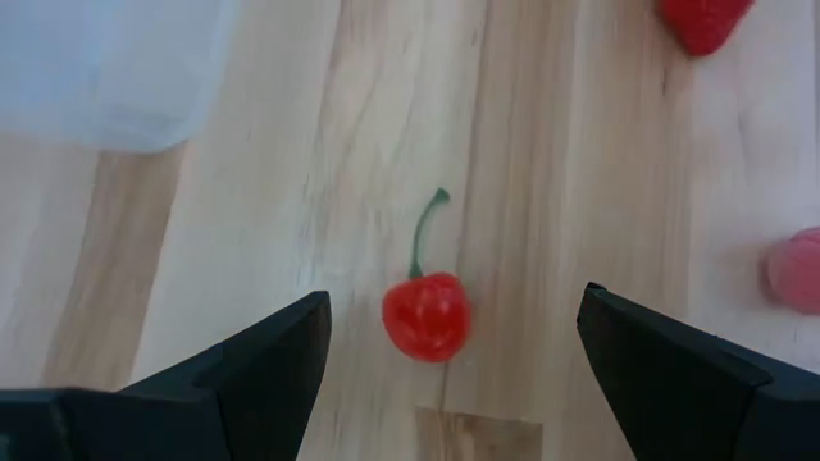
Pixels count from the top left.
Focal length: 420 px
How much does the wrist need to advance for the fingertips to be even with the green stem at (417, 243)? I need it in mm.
32 millimetres more.
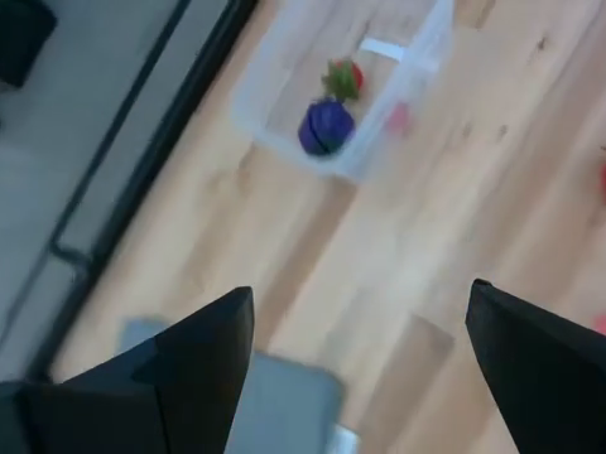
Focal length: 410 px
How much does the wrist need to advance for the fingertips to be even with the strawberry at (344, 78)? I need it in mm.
277 millimetres more.
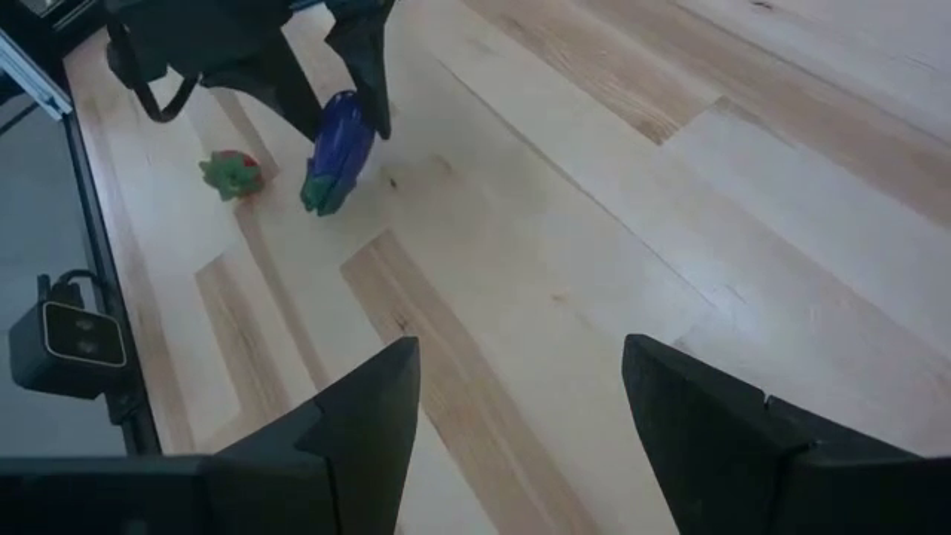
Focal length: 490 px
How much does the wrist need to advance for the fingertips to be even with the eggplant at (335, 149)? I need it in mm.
192 millimetres more.
